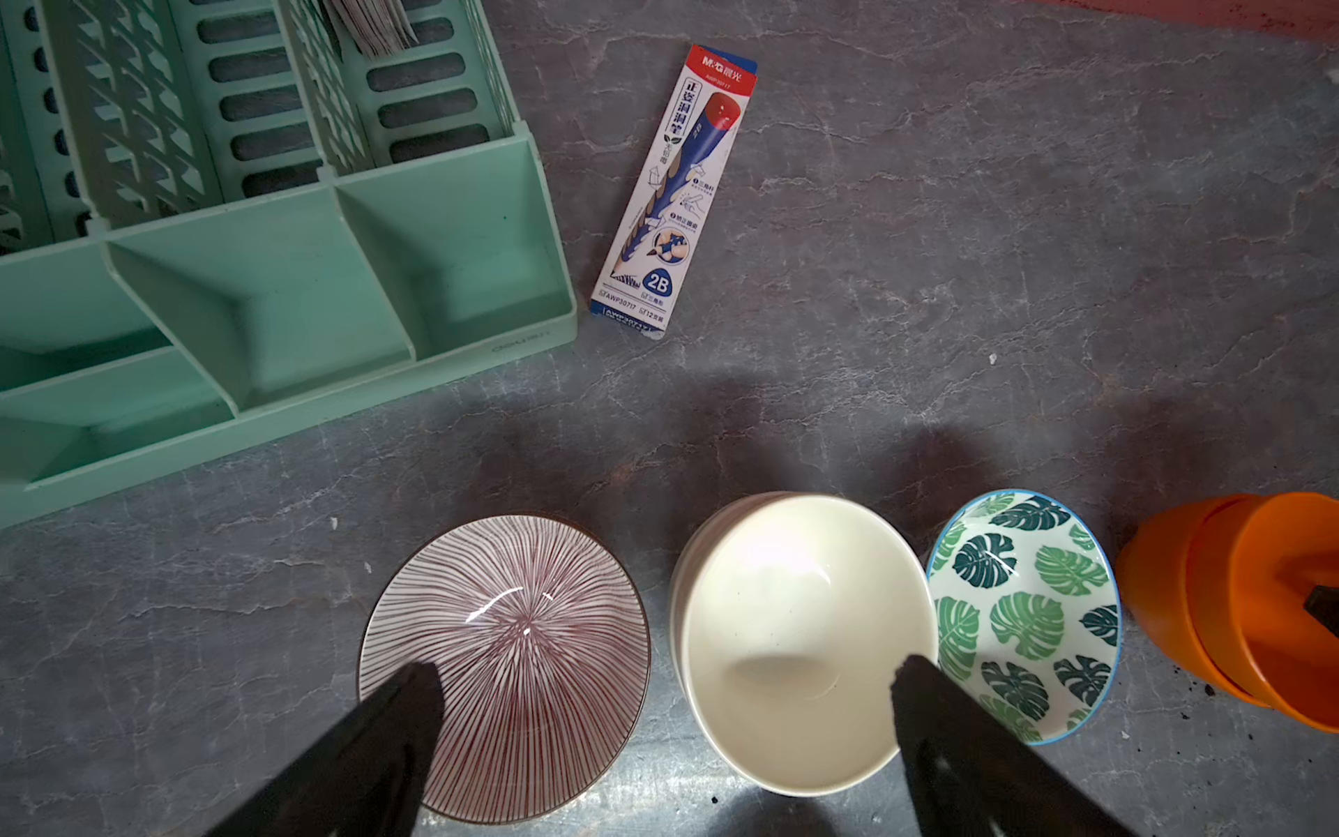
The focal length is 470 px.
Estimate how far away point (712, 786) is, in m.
0.264
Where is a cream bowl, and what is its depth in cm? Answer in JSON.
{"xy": [802, 612], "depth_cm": 24.8}
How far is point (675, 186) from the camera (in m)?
0.292
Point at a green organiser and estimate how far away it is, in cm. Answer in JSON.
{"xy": [258, 271], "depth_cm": 21.8}
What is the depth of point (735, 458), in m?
0.292
